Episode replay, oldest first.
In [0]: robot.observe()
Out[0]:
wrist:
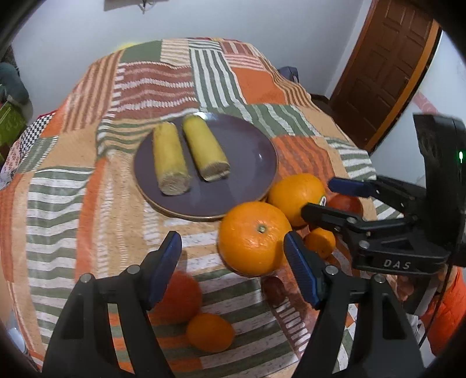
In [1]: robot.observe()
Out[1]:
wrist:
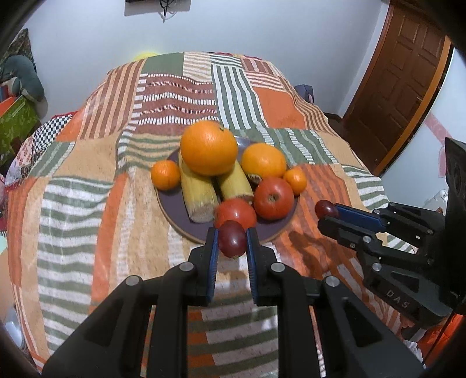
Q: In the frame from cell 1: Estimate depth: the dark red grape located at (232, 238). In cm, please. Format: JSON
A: {"value_cm": 11.0}
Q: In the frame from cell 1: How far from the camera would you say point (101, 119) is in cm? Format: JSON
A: {"value_cm": 28.5}
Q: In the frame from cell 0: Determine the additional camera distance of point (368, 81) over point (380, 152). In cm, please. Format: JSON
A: {"value_cm": 27.6}
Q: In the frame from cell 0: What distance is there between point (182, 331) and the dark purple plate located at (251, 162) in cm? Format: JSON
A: {"value_cm": 21.5}
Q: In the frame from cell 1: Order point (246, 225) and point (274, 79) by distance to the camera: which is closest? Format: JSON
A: {"value": "point (246, 225)"}
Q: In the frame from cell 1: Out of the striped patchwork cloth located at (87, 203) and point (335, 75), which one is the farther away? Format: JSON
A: {"value": "point (335, 75)"}
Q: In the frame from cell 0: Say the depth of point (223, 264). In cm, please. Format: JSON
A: {"value_cm": 15.8}
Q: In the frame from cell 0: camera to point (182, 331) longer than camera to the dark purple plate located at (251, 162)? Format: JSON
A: {"value": false}
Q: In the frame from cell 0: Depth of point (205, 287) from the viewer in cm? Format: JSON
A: {"value_cm": 14.2}
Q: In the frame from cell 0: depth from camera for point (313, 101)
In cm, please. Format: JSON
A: {"value_cm": 179.9}
